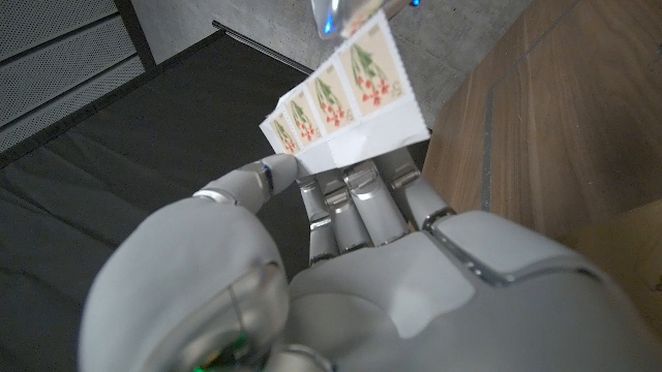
Q: Does the camera see the spot at pixel (579, 86) from a shorter distance than the spot at pixel (488, 21)? Return JSON.
A: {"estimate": true}
Q: What depth would a depth sensor at the camera report for the spot at pixel (388, 206) (inches)? Return JSON.
A: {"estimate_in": 4.1}
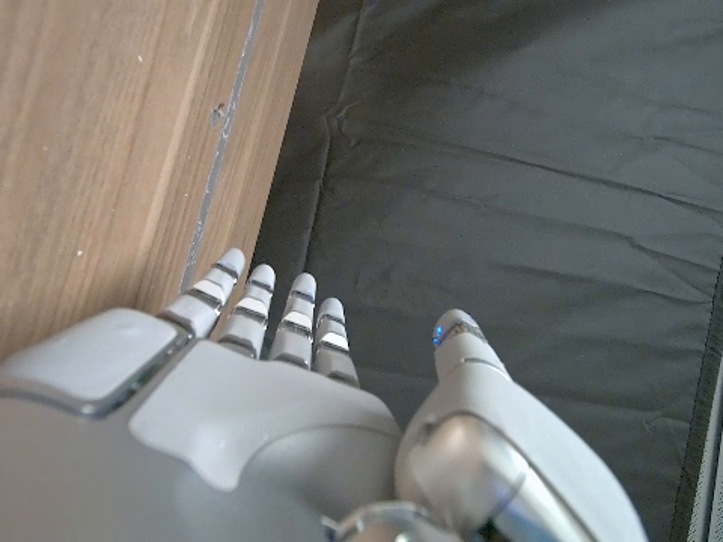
Q: Does the camera see the spot at pixel (333, 196) from a shorter distance than the spot at pixel (678, 100)? Return JSON.
A: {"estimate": true}
Q: What depth would a depth sensor at the camera report for the spot at pixel (518, 383) (inches)? Return JSON.
A: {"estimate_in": 24.4}
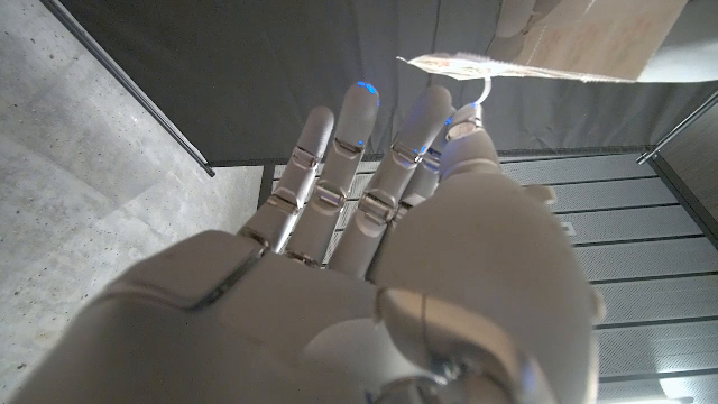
Q: Does the camera see the spot at pixel (559, 149) from a shorter distance than the spot at pixel (620, 266)? Return JSON.
A: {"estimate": true}
Q: What depth would a depth sensor at the camera report for the spot at pixel (240, 120) (inches)? Return JSON.
A: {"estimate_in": 29.3}
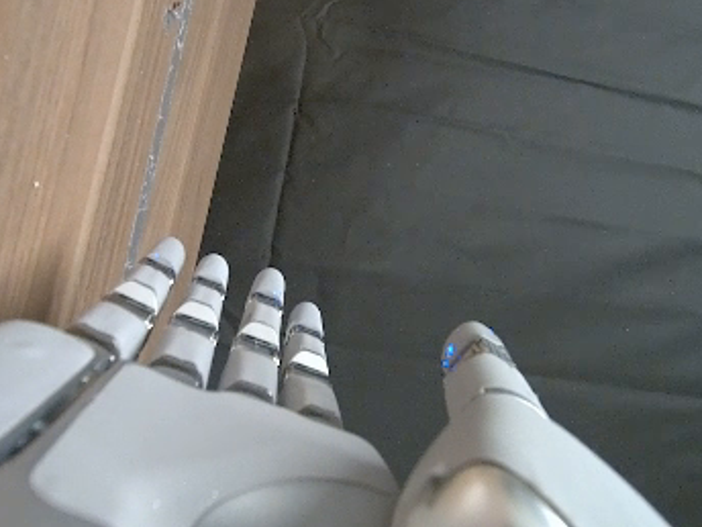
Q: What depth would a depth sensor at the camera report for the spot at pixel (235, 217) (inches)? Return JSON.
A: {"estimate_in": 22.3}
